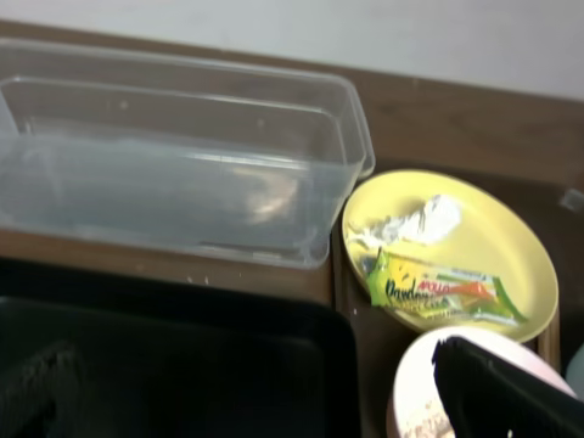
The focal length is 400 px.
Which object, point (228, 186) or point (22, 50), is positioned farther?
point (22, 50)

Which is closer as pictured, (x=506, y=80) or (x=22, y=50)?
(x=22, y=50)

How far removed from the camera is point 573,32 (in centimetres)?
55.7

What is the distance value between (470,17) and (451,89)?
0.096 m

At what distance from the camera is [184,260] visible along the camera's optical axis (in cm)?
31.7

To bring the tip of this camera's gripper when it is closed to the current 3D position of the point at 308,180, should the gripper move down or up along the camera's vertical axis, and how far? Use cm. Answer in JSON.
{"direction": "up", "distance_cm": 6.0}

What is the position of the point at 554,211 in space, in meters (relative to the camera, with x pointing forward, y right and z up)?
(0.446, 0.279, 0.008)

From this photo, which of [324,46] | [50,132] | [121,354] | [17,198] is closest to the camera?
[121,354]

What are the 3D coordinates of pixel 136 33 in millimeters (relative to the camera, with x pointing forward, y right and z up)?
(541, -220, 263)

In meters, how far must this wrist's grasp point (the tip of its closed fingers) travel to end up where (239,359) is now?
0.190

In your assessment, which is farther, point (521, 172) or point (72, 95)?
point (521, 172)

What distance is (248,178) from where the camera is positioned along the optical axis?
0.273m

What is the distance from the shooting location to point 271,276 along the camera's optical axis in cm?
32.4

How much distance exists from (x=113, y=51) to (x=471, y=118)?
451mm

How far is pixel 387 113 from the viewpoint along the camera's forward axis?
1.712 ft

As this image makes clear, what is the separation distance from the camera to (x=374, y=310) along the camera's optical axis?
31.9cm

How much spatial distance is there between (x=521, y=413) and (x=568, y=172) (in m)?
0.529

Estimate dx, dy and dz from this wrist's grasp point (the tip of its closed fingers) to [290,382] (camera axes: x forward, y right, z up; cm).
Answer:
(17.4, 0.8, -7.7)

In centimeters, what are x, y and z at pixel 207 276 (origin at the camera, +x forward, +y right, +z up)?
(31.2, -6.8, -4.6)

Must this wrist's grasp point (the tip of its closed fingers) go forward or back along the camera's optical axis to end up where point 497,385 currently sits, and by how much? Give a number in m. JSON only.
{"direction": "back", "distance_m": 0.018}

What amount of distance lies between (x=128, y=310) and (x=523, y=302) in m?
0.315

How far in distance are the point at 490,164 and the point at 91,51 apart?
1.449ft

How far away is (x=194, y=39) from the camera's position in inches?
21.60

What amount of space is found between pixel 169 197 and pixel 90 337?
4.46 inches

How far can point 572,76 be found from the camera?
0.605 meters

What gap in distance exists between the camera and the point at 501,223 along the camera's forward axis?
0.393 meters

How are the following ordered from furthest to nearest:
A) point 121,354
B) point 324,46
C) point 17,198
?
1. point 324,46
2. point 17,198
3. point 121,354
